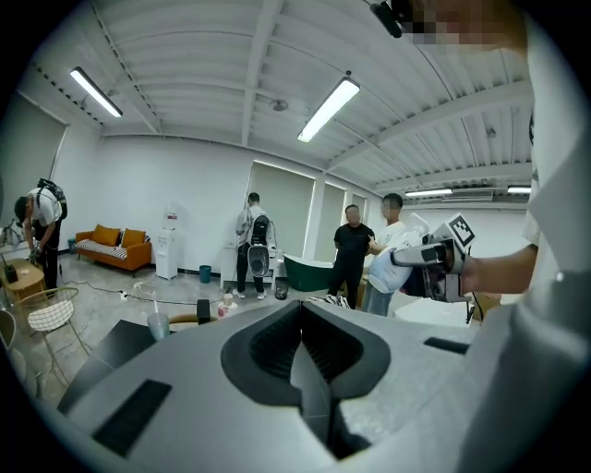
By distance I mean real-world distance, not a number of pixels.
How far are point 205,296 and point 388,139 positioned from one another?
3.570 meters

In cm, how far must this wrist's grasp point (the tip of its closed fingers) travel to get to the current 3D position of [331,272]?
276.4

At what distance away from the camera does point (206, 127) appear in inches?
79.13

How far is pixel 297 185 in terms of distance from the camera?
3275 mm

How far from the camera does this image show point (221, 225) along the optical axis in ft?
8.418

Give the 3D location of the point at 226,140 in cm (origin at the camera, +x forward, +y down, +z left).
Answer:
(226.4, -181.7, 137.4)

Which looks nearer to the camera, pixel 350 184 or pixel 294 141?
pixel 294 141

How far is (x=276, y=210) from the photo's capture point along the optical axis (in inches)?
122.41

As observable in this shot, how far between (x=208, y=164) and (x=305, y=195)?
2280 mm

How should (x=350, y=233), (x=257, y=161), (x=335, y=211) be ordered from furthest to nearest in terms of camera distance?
(x=335, y=211) → (x=257, y=161) → (x=350, y=233)

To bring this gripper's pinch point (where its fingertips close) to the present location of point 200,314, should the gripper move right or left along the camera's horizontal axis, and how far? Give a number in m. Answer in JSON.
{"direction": "left", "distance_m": 0.288}

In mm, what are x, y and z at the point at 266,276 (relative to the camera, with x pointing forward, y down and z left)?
(2525, 814, 574)

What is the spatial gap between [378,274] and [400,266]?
37 mm

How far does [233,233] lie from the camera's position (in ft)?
8.761

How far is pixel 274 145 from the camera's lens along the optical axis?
259.5 cm

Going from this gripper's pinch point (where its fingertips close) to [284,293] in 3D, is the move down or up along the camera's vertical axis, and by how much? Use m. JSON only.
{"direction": "down", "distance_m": 0.965}

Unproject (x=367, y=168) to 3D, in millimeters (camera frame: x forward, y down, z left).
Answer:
(2924, -1543, -1685)

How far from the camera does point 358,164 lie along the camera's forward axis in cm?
286.4

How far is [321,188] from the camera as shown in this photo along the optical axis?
3444 millimetres

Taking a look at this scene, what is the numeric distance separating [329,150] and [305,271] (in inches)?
96.56

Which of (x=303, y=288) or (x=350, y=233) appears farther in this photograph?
(x=303, y=288)

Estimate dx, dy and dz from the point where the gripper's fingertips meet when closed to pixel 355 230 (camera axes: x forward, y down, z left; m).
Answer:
(1.529, -0.091, -0.719)

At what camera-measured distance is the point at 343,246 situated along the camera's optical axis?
172.9cm

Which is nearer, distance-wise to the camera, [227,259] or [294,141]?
[227,259]

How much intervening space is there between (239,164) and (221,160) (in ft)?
1.302

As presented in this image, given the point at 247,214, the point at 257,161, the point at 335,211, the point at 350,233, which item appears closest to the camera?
the point at 350,233

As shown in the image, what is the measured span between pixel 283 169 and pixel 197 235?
2.350m
